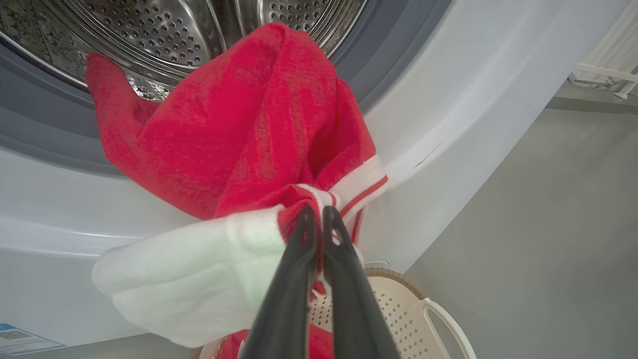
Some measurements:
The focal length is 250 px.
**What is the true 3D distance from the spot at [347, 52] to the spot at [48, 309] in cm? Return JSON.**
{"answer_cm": 38.5}

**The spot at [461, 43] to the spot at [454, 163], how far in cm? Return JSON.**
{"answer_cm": 11.1}

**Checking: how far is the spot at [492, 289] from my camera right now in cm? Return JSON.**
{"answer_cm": 48.4}

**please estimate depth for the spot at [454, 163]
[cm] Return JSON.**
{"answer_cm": 23.4}

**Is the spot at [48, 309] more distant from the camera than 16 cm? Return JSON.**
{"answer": true}

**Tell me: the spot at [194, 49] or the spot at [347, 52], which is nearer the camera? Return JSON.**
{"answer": "spot at [347, 52]"}

